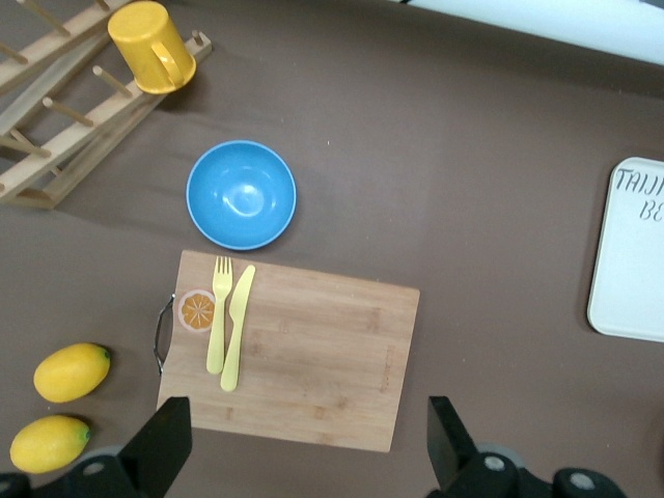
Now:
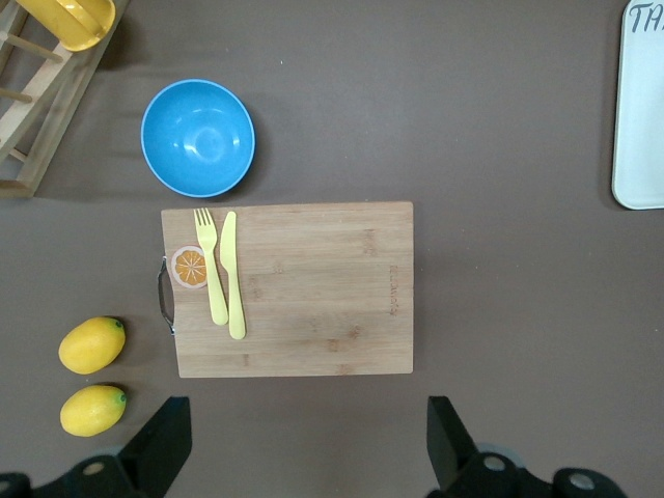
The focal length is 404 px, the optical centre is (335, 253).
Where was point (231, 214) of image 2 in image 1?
[251, 268]
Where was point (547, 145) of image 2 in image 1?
[540, 264]
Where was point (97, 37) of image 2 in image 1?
[173, 86]
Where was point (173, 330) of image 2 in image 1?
[162, 370]
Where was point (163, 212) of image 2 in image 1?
[184, 252]
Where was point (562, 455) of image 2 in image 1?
out of view
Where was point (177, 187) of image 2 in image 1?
[210, 233]
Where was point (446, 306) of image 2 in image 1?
[431, 392]
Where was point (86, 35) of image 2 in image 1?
[164, 83]
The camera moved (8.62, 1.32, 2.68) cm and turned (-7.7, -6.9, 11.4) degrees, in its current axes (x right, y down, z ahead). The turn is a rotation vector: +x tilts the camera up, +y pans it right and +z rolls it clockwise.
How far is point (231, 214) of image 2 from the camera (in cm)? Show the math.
Match in image 1: (251, 268)
Lens distortion: small
With the camera's turn undone = (251, 268) rotated by (7.7, 6.9, -11.4) degrees = (300, 225)
Parallax in x = 300 - 231 = 69 px
Pixels from centre = 300 - 335 = -35 px
Depth = (focal length × move right - pixels from centre × move ahead) / parallax = (404 × 8.62 - (-35) × 2.68) / 69 = (3482.48 - (-93.8)) / 69 = 3576.28 / 69 = 51.8 cm
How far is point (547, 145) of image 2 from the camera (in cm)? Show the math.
Match in image 1: (540, 264)
Lens distortion: small
With the camera's turn undone = (540, 264) rotated by (7.7, 6.9, -11.4) degrees = (601, 159)
Parallax in x = 601 - 547 = 54 px
Pixels from centre = 601 - 335 = 266 px
Depth = (focal length × move right - pixels from centre × move ahead) / parallax = (404 × 8.62 - 266 × 2.68) / 54 = (3482.48 - 712.88) / 54 = 2769.6 / 54 = 51.3 cm
